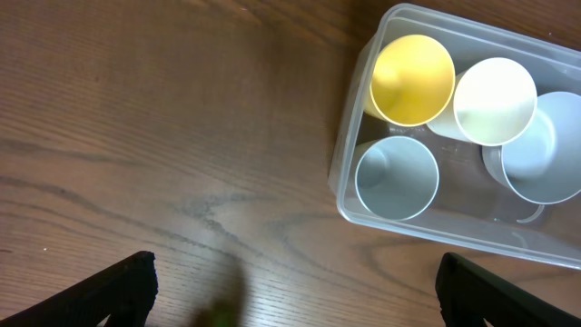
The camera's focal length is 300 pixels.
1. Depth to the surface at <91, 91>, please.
Roughly 12 inches from the viewpoint.
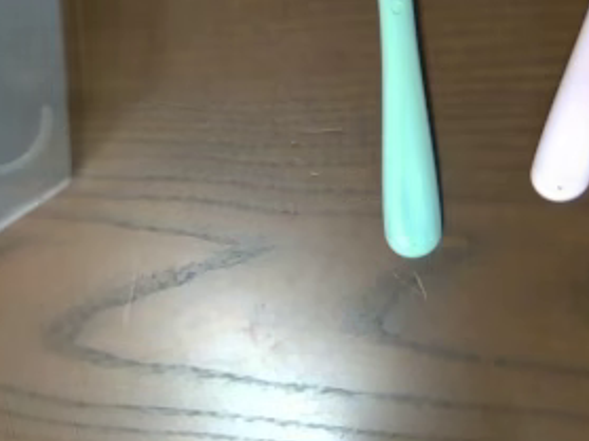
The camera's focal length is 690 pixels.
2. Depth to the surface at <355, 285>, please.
Roughly 11 inches from the viewpoint.
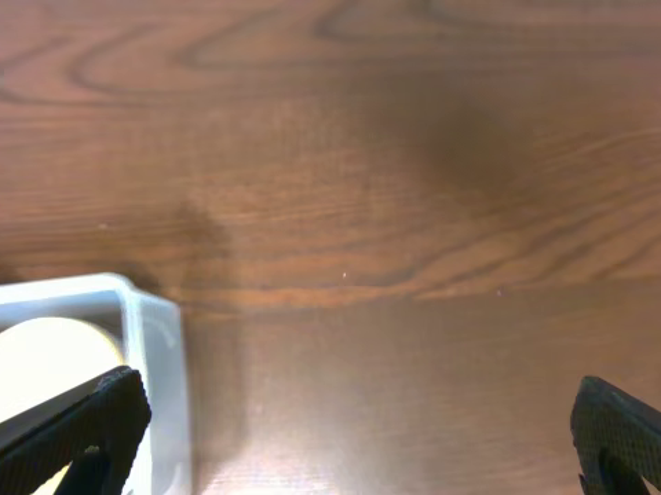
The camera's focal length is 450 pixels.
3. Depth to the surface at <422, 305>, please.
Roughly 14 inches from the viewpoint.
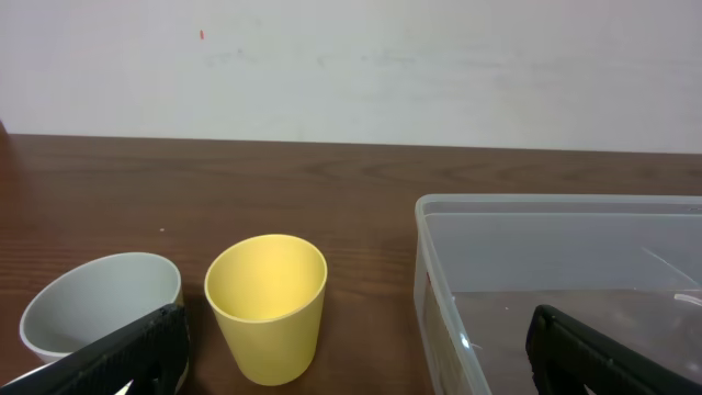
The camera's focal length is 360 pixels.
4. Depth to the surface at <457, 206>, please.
Roughly 11 inches from the viewpoint.
